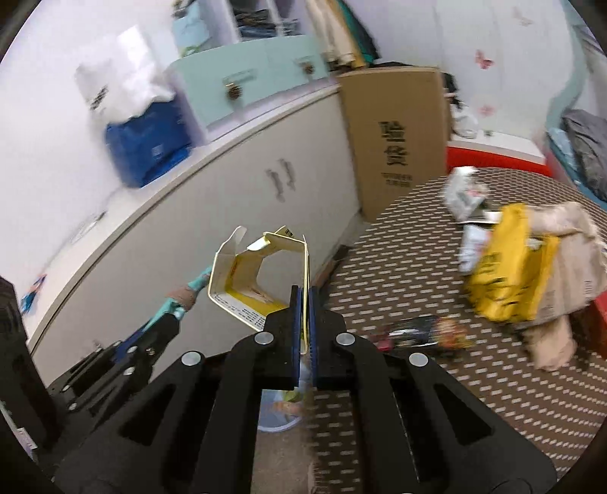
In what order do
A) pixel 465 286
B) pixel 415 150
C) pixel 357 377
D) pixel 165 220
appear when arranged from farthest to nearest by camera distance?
pixel 415 150
pixel 165 220
pixel 465 286
pixel 357 377

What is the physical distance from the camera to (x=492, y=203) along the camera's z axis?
239 millimetres

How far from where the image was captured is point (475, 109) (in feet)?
3.444

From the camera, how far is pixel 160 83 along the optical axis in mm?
453

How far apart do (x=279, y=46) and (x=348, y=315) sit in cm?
95.3

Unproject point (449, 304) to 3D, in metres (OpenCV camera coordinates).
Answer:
(0.127, 0.061, 0.172)

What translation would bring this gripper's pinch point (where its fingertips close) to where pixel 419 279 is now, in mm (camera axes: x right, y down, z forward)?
(108, 6, 72)

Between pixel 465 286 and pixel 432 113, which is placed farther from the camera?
pixel 432 113

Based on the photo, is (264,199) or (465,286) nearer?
(465,286)

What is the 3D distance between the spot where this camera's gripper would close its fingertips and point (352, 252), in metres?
0.135

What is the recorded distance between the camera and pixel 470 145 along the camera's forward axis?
1003 mm

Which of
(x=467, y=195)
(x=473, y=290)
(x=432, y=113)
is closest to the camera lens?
(x=473, y=290)

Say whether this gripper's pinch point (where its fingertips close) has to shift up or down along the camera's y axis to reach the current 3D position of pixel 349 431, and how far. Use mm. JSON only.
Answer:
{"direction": "down", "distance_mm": 102}

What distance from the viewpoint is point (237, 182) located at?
61.9 centimetres

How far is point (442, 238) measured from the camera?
22.8cm

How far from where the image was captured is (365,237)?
0.262 meters

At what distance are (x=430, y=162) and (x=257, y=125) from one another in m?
0.742

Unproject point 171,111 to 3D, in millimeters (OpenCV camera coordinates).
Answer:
(-391, -359, 534)

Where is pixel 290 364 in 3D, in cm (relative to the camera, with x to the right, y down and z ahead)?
(-0.5, 4.4, 7.0)

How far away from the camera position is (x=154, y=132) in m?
0.505

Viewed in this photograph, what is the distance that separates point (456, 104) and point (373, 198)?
0.809 m

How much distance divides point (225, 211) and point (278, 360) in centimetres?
58.2

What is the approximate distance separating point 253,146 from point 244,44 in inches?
15.76

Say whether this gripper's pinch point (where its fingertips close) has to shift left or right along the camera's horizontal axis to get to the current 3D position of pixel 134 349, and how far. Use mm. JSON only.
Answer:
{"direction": "left", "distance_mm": 102}

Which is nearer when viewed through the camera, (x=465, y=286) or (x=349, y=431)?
(x=349, y=431)

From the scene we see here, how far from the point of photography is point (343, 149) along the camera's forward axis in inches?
41.28

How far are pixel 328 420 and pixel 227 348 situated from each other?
0.672 metres
